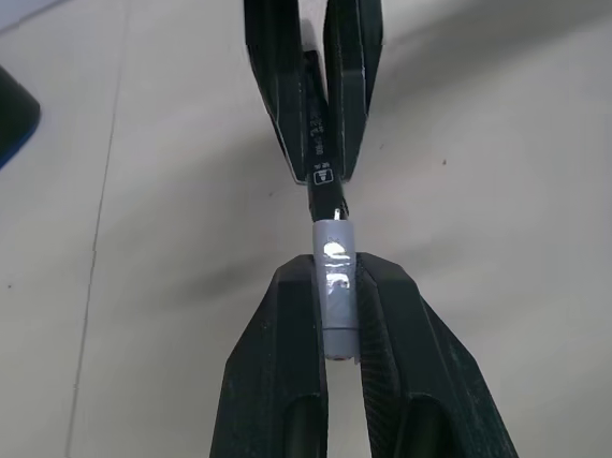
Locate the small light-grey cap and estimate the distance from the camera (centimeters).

(333,251), 9.4 centimeters

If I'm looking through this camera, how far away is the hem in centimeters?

no hem in this image

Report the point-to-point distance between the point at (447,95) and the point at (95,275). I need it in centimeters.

23.1 centimeters

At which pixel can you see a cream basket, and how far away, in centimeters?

not in frame

